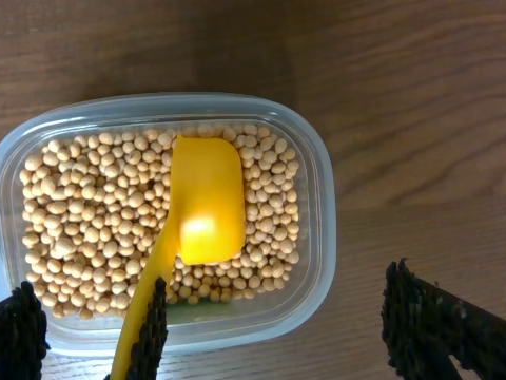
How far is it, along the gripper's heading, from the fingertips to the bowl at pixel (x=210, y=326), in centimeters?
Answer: 5.1 centimeters
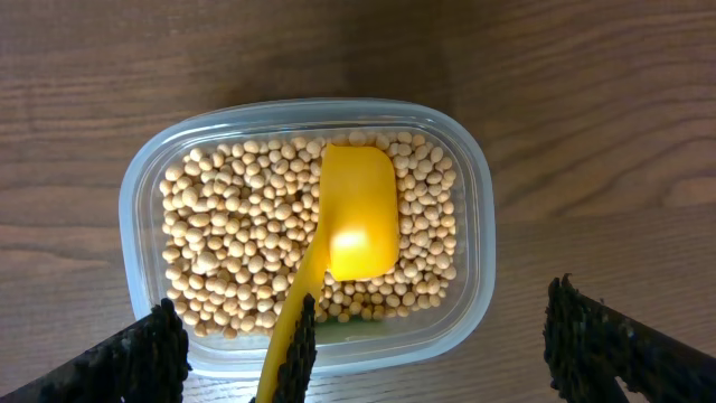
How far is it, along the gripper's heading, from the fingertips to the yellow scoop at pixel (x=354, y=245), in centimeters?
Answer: 5.7 centimeters
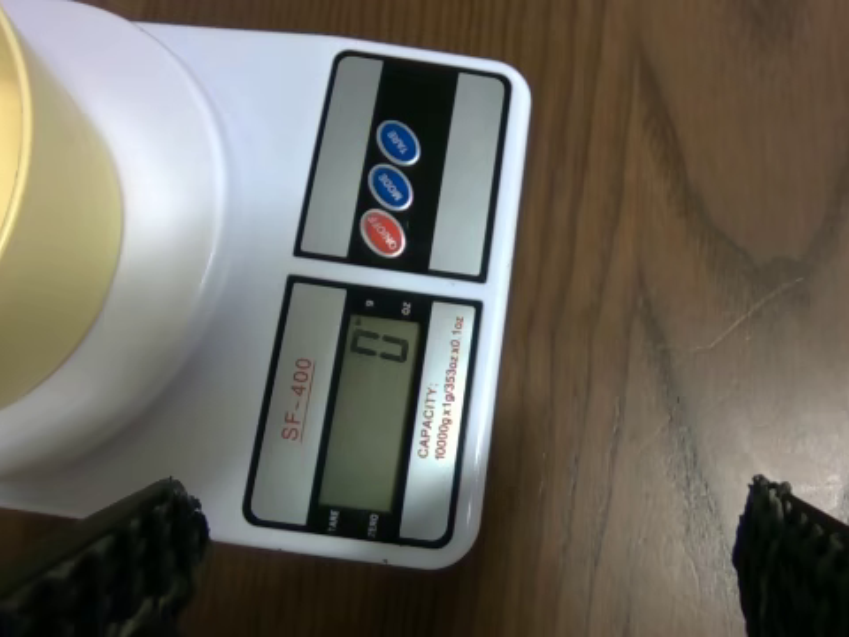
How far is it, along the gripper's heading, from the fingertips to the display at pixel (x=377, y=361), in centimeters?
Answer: 6.9 centimeters
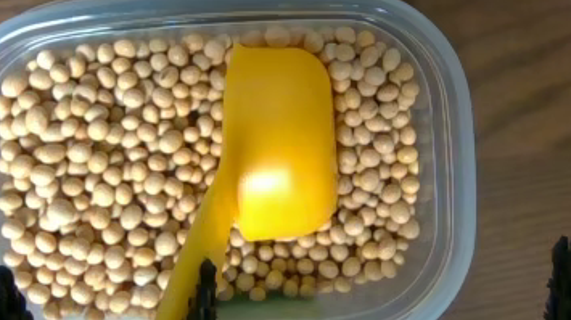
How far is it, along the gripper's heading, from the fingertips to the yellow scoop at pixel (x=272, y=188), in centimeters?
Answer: 5.7 centimeters
